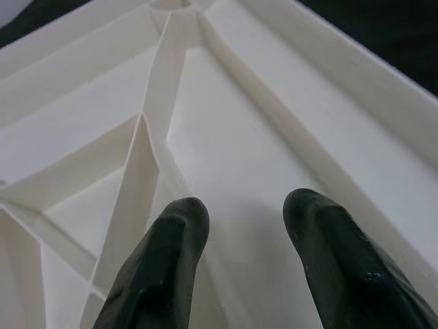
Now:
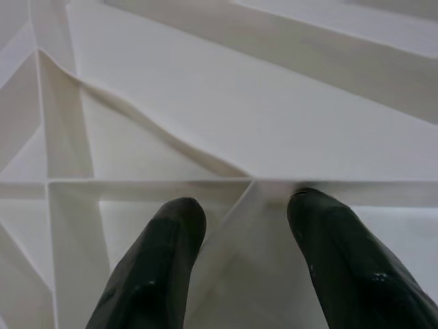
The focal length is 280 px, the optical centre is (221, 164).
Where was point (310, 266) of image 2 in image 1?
on the gripper
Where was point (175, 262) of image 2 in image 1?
on the gripper
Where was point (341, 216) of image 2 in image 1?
on the gripper
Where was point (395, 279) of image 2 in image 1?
on the gripper
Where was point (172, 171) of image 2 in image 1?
hidden
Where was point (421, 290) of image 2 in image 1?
on the gripper
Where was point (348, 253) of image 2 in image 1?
on the gripper
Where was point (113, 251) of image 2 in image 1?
hidden
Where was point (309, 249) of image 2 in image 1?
on the gripper
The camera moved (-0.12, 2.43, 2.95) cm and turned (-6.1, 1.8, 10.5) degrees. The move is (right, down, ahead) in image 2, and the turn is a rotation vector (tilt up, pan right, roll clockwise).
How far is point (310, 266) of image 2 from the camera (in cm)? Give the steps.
Same point in image 1: it moves with the camera, so can't triangulate
Depth ≈ 8.2 cm
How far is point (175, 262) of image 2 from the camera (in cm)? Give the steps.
Same point in image 1: it moves with the camera, so can't triangulate
Depth ≈ 6.6 cm
